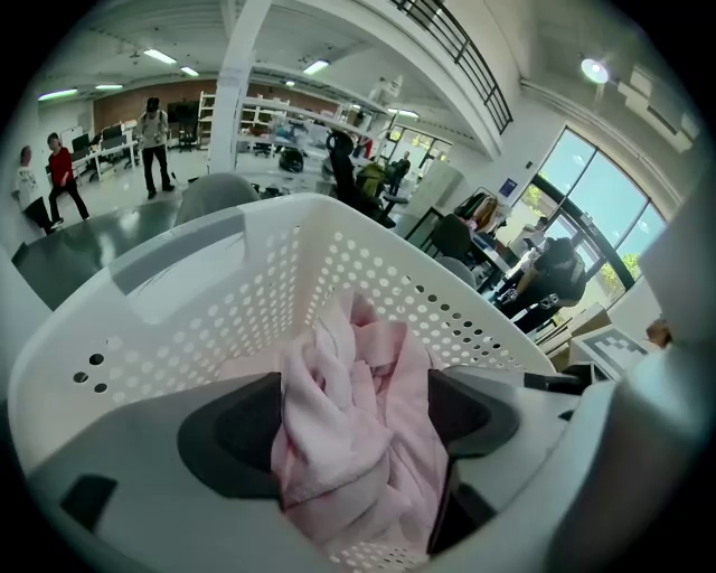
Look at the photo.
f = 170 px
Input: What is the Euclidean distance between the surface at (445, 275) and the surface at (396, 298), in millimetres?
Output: Straight line: 54 mm.
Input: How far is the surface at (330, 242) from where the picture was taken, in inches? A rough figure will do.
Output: I'd estimate 7 in.
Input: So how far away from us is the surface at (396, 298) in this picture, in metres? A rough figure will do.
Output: About 0.17 m from the camera.
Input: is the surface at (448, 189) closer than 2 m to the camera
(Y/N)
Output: N
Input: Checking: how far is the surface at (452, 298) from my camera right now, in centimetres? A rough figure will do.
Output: Its depth is about 15 cm.
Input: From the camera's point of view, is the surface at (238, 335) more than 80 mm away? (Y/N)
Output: Y
